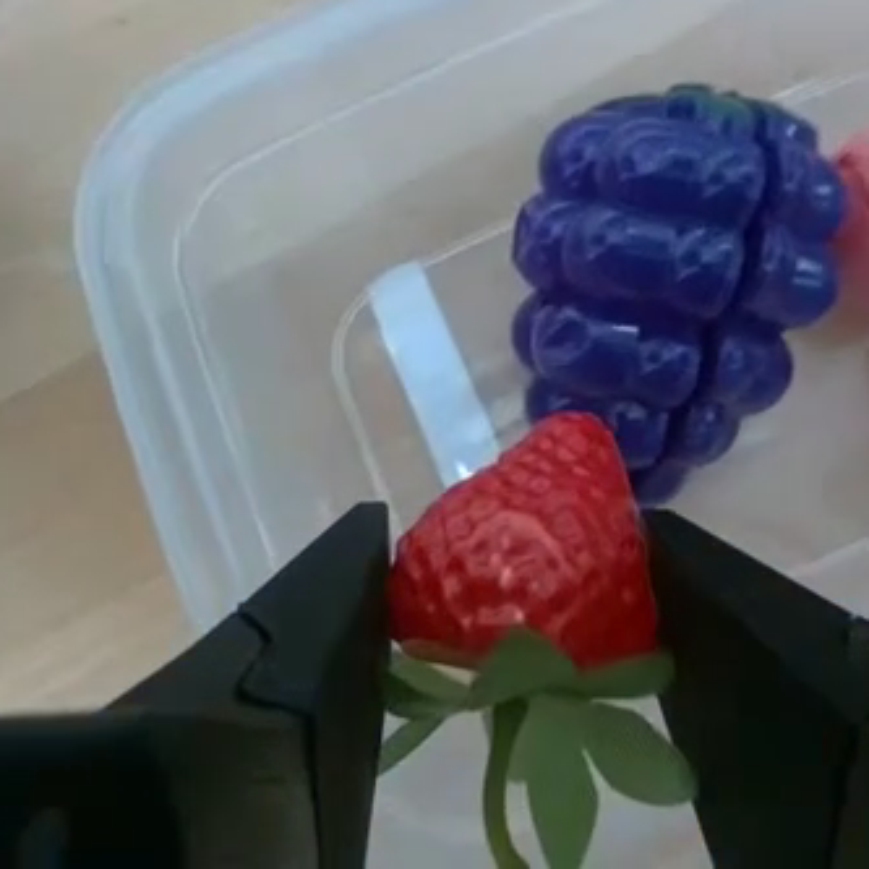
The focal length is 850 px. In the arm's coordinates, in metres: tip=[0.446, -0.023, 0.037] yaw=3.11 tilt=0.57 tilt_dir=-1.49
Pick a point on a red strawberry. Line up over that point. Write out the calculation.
Red strawberry: at (523, 551)
Where the gripper would land: (530, 555)
Gap right in the image ~ -0.001 m
Gap up in the image ~ -0.001 m
Image right, in the arm's axes = (cos(yaw), sin(yaw)) = (cos(3.11), sin(3.11)) = (-1.000, 0.032)
Image up, in the arm's axes = (-sin(yaw), cos(yaw)) = (-0.032, -1.000)
Move = gap right * image right + gap up * image up = -0.001 * (-1.000, 0.032) + (-0.001) * (-0.032, -1.000) = (0.001, 0.001) m
Goal = tip + move = (0.446, -0.023) + (0.001, 0.001) = (0.447, -0.022) m
Distance to move = sqrt(0.001**2 + 0.001**2) = 0.001 m
Lined up to begin with (within 0.02 m)? 0.001 < 0.02, so yes
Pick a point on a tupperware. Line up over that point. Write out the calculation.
Tupperware: at (176, 439)
Where the gripper would land: (530, 555)
Gap right in the image ~ -0.067 m
Gap up in the image ~ 0.024 m
Image right, in the arm's axes = (cos(yaw), sin(yaw)) = (cos(3.11), sin(3.11)) = (-1.000, 0.032)
Image up, in the arm's axes = (-sin(yaw), cos(yaw)) = (-0.032, -1.000)
Move = gap right * image right + gap up * image up = -0.067 * (-1.000, 0.032) + 0.024 * (-0.032, -1.000) = (0.066, -0.026) m
Goal = tip + move = (0.446, -0.023) + (0.066, -0.026) = (0.512, -0.049) m
Distance to move = sqrt(0.066**2 + (-0.026)**2) = 0.071 m
Lined up to begin with (within 0.02 m)? 0.071 >= 0.02, so no
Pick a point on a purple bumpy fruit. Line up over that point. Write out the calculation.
Purple bumpy fruit: at (671, 259)
Where the gripper would land: (530, 555)
Gap right in the image ~ 0.020 m
Gap up in the image ~ 0.039 m
Image right, in the arm's axes = (cos(yaw), sin(yaw)) = (cos(3.11), sin(3.11)) = (-1.000, 0.032)
Image up, in the arm's axes = (-sin(yaw), cos(yaw)) = (-0.032, -1.000)
Move = gap right * image right + gap up * image up = 0.020 * (-1.000, 0.032) + 0.039 * (-0.032, -1.000) = (-0.021, -0.038) m
Goal = tip + move = (0.446, -0.023) + (-0.021, -0.038) = (0.425, -0.061) m
Distance to move = sqrt((-0.021)**2 + (-0.038)**2) = 0.043 m
Lined up to begin with (within 0.02 m)? 0.043 >= 0.02, so no
